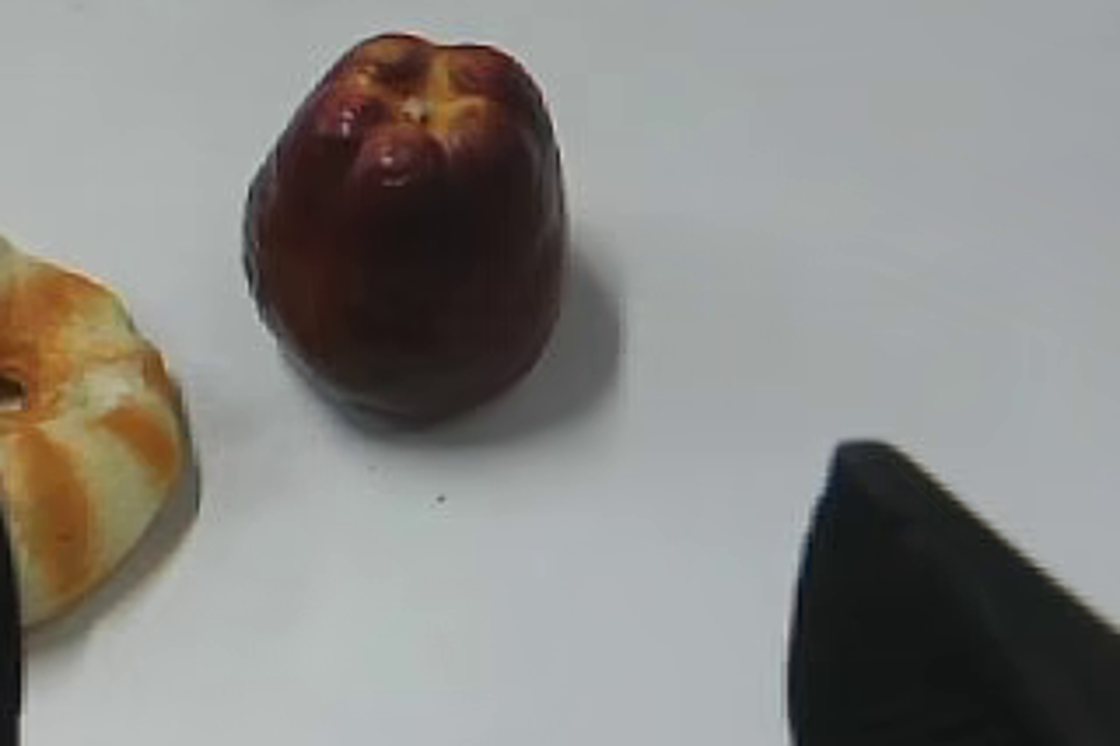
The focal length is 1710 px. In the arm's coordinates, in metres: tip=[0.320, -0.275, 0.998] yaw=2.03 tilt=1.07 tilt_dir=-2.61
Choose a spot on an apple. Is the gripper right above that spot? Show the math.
Apple: at (407, 208)
Going straight down, the gripper lands: below the image
Gap right in the image ~ -0.015 m
Gap up in the image ~ 0.151 m
Image right, in the arm's axes = (cos(yaw), sin(yaw)) = (cos(2.03), sin(2.03)) = (-0.443, 0.896)
Image up, in the arm's axes = (-sin(yaw), cos(yaw)) = (-0.896, -0.443)
Move = gap right * image right + gap up * image up = -0.015 * (-0.443, 0.896) + 0.151 * (-0.896, -0.443) = (-0.129, -0.080) m
Target = tip + move = (0.320, -0.275) + (-0.129, -0.080) = (0.191, -0.355) m
Distance to move = sqrt((-0.129)**2 + (-0.080)**2) = 0.152 m
Lined up (within 0.02 m)? 0.152 >= 0.02, so no
